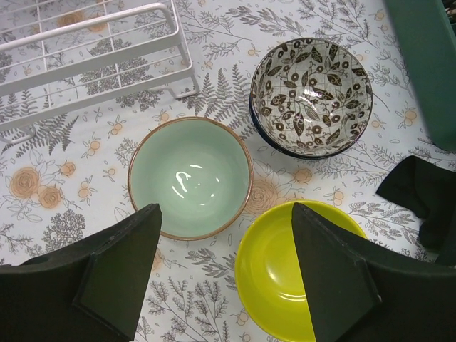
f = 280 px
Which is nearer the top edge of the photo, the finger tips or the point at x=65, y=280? The finger tips are closer to the top edge than the point at x=65, y=280.
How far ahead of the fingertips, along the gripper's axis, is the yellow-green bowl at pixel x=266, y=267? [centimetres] Looks like 2.7 centimetres.
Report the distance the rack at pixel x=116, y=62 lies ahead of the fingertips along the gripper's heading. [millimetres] 165 millimetres from the fingertips.
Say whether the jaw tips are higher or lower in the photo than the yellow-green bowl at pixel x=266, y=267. In the photo, the jaw tips appear higher than the yellow-green bowl at pixel x=266, y=267.
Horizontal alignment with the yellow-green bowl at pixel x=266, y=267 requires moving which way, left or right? Pretty sure it's right.
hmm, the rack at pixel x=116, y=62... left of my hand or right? left
